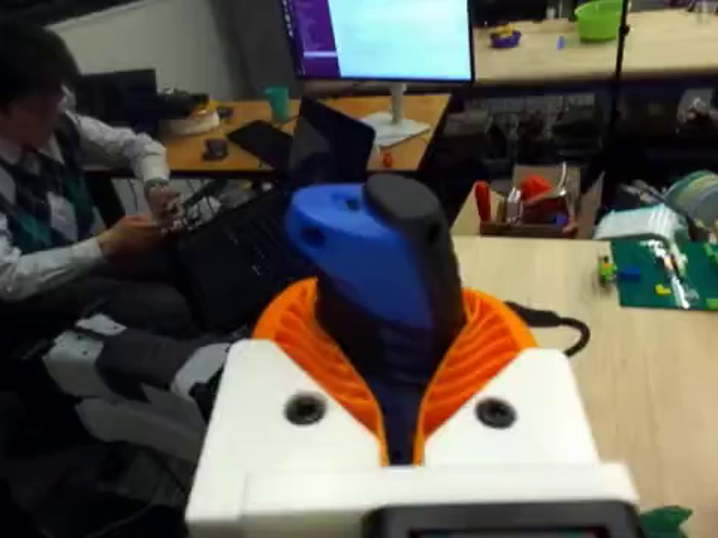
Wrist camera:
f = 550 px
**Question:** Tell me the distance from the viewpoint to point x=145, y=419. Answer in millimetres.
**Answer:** around 487 millimetres

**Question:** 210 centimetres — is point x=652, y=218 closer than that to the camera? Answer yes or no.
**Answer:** yes

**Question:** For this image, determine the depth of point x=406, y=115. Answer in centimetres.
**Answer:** around 162.6 centimetres

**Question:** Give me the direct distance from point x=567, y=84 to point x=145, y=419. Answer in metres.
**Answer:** around 1.630 metres

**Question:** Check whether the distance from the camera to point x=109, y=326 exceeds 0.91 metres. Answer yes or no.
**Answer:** no

